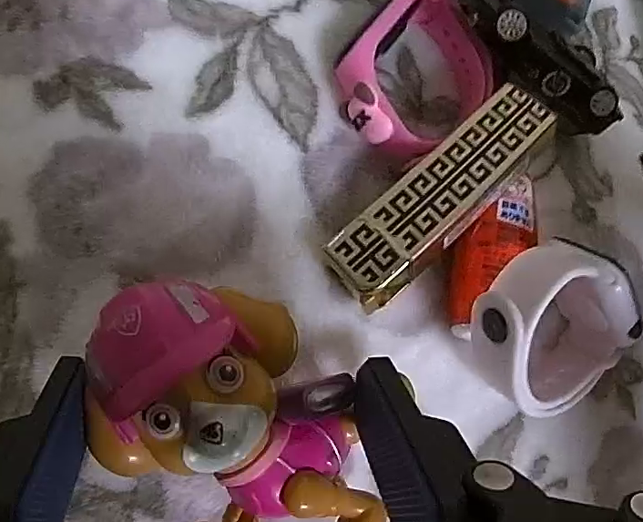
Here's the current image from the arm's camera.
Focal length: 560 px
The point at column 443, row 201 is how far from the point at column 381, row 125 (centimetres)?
3.1 cm

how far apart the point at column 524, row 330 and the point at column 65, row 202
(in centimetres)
12.7 cm

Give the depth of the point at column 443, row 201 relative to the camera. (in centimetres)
15.2 cm

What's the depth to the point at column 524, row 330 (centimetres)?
13.1 cm

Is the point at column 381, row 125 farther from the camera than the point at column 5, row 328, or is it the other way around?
The point at column 381, row 125

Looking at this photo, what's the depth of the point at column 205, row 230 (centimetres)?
15.4 cm

